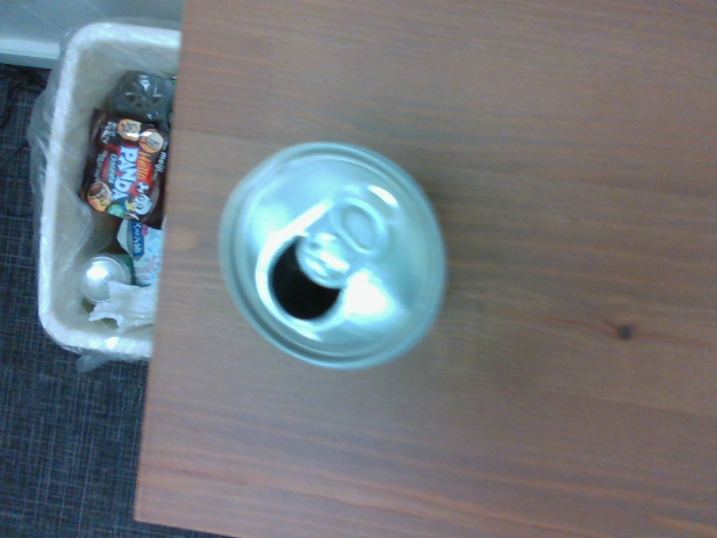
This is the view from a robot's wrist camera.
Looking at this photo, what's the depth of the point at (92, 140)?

approximately 0.799 meters

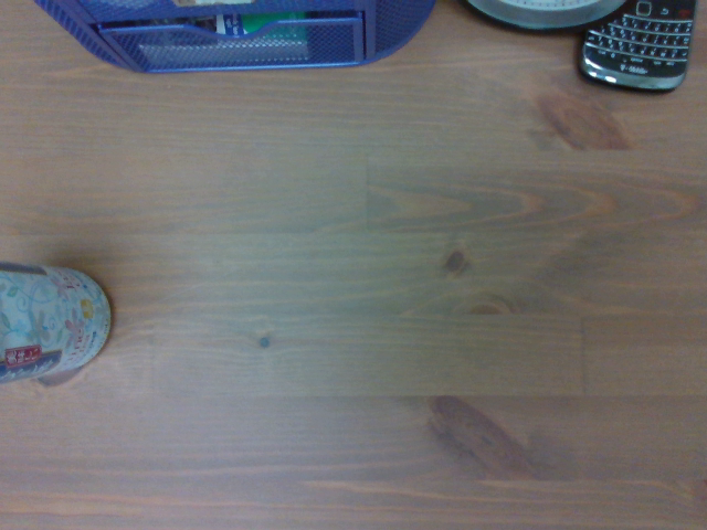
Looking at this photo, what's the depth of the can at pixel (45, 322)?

approximately 0.302 meters

